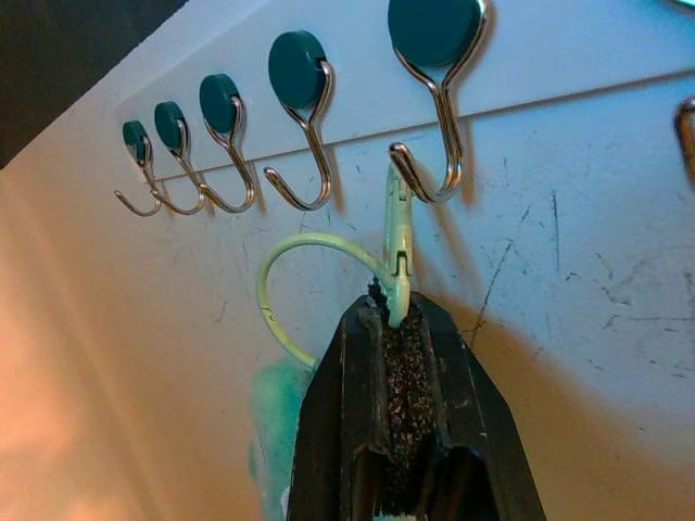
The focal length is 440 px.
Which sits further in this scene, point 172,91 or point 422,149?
point 172,91

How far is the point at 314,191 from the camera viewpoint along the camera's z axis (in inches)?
5.10

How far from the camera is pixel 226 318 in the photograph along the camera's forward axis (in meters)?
0.219

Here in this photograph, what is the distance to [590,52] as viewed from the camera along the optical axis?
0.218 ft

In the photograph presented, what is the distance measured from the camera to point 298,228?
0.144 meters

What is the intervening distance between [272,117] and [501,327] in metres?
0.086

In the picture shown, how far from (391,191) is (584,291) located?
44 mm

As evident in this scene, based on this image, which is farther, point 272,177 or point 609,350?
point 272,177

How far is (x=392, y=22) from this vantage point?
83 millimetres

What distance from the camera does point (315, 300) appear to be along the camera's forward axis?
15.2 centimetres

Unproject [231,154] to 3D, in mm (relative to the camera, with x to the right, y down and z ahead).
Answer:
(-40, -34, 149)

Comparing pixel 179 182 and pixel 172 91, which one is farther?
pixel 179 182

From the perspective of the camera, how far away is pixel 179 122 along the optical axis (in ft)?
0.554

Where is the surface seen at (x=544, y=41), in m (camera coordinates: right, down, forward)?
(0.032, -0.035, 0.070)

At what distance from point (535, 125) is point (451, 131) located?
0.053 ft

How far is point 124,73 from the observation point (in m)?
0.199

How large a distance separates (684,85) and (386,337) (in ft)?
0.202

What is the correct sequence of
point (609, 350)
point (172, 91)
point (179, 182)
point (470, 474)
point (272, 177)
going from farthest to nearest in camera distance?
point (179, 182), point (172, 91), point (272, 177), point (609, 350), point (470, 474)

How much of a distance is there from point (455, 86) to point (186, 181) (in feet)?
0.467

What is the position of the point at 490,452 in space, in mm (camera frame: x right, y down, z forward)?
(21, 29, 64)

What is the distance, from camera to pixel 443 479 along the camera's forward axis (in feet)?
0.222

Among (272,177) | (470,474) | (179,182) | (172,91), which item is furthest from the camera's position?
(179,182)

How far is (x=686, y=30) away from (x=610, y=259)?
3.7 cm
